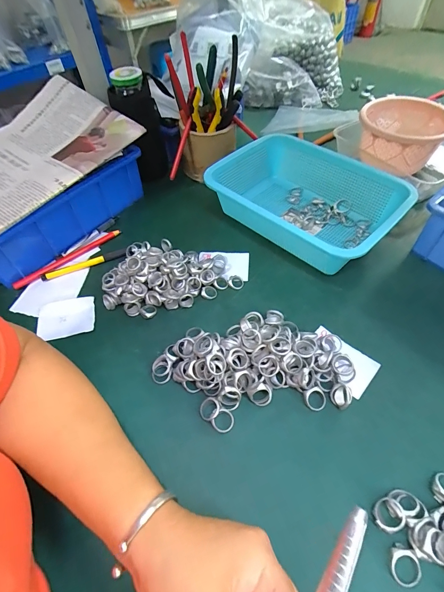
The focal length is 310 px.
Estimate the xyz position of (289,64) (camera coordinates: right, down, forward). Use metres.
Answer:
(0.149, -0.513, 0.693)

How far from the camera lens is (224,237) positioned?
506 millimetres

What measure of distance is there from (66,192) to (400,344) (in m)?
0.486

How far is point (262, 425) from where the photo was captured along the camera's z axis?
0.324 metres

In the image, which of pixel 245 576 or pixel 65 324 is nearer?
pixel 245 576

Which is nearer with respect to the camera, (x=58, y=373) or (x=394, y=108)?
(x=58, y=373)

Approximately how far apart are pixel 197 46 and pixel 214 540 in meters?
0.715

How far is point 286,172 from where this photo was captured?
547 millimetres

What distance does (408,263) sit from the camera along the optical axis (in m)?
0.445

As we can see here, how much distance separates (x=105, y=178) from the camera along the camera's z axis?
48.5 centimetres

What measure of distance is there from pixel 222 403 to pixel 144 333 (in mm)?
137

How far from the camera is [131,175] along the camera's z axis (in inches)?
20.74

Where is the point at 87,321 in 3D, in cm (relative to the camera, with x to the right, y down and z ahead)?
(-17.4, 3.3, 40.4)

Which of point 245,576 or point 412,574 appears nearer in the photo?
point 245,576

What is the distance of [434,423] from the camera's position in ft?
1.050

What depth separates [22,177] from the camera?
457 mm

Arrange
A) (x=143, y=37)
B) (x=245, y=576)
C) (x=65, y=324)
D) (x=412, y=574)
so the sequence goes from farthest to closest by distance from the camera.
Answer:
(x=143, y=37) > (x=65, y=324) > (x=412, y=574) > (x=245, y=576)

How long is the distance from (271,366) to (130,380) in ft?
0.526

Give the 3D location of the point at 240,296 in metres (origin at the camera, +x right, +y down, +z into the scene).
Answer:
(0.025, 0.001, 0.427)

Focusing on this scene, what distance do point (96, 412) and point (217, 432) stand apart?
12.7 cm

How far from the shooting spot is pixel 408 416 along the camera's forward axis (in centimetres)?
32.6

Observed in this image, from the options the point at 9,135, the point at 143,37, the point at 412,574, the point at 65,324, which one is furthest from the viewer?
the point at 143,37

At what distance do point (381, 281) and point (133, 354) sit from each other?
0.342 m
